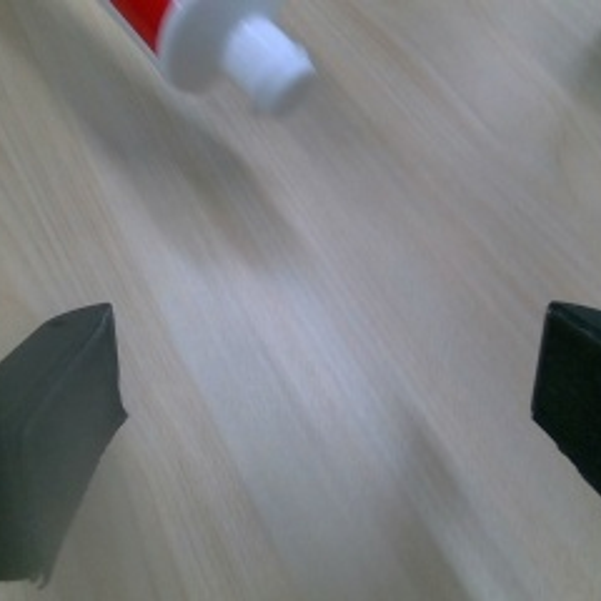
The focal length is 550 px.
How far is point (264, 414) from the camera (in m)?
0.140
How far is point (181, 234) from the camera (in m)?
0.160
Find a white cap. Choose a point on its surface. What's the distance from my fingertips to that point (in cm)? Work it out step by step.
Where the fingertips would meet: pixel (320, 331), depth: about 11.2 cm
White cap: pixel (269, 68), depth: about 12.7 cm
Ahead = object depth - fingertip depth = 12.7 - 11.2 = 1.5 cm
Right of the fingertips: about -1.1 cm
Down from the fingertips: about -6.1 cm
Distance = sqrt(ahead^2 + right^2 + down^2) = sqrt(1.5^2 + (-1.1)^2 + (-6.1)^2) = 6.4 cm
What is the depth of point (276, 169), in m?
0.171
